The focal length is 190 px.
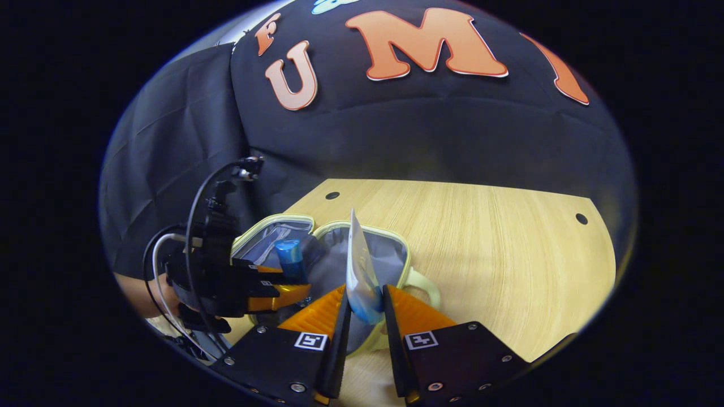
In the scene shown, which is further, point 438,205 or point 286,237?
point 438,205

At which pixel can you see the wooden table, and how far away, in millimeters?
(498, 249), 273 millimeters

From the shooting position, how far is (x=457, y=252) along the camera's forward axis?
301 mm

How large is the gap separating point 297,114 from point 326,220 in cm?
43.2

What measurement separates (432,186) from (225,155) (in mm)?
811

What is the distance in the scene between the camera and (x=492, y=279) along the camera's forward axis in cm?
22.7

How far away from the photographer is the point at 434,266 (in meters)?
0.292

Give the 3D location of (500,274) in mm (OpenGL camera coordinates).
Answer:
(238, -131, -228)

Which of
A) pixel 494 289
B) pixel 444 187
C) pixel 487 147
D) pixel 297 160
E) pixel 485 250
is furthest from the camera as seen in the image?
pixel 297 160

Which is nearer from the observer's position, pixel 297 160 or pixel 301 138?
pixel 301 138

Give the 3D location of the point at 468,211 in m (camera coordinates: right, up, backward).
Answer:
(0.249, -0.008, -0.384)

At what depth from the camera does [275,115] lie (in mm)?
552

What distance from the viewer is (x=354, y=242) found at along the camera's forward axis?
13.0 cm

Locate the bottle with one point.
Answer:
[290,257]

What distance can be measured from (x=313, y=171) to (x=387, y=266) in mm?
567

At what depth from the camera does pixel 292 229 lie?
40.5 centimetres

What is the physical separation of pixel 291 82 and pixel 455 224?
69.0 centimetres

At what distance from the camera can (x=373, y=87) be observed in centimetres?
36.6

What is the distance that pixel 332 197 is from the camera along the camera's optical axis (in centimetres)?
60.0
